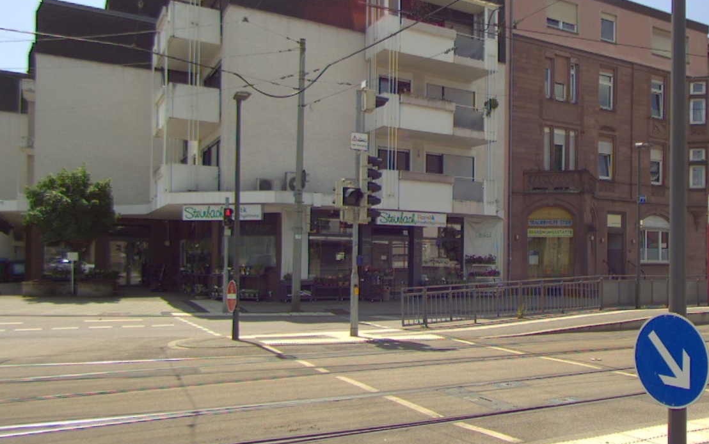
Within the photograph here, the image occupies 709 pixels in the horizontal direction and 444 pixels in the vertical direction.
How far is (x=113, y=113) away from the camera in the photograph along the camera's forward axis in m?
31.0

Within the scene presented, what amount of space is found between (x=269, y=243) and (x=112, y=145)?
11384 mm

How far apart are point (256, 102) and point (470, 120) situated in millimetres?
8424

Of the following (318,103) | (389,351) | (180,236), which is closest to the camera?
(389,351)

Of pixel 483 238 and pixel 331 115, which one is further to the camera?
pixel 483 238

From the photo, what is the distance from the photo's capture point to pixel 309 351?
1015 centimetres

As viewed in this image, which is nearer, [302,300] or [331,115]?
[302,300]

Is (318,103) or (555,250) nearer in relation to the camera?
(318,103)

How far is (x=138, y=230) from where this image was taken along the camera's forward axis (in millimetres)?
31342

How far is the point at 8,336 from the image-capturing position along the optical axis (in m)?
12.5

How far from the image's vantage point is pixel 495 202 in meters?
26.0

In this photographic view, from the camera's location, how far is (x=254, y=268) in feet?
76.9

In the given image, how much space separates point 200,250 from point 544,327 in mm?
16074

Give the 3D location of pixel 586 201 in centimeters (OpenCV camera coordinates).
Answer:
(1047, -92, 2750)

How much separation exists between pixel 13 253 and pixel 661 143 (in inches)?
1500

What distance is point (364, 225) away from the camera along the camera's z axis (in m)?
24.8

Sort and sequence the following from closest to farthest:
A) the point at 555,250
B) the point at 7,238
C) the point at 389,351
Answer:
the point at 389,351, the point at 555,250, the point at 7,238

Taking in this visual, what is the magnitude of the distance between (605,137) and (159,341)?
2596 centimetres

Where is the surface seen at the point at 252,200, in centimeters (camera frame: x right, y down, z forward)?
(-339, -68, 2198)

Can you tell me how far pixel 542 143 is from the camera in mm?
29168

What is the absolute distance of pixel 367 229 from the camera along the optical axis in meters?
24.9

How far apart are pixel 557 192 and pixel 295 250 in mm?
13353

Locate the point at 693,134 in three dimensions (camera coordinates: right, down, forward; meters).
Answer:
(18.55, -4.65, 32.76)
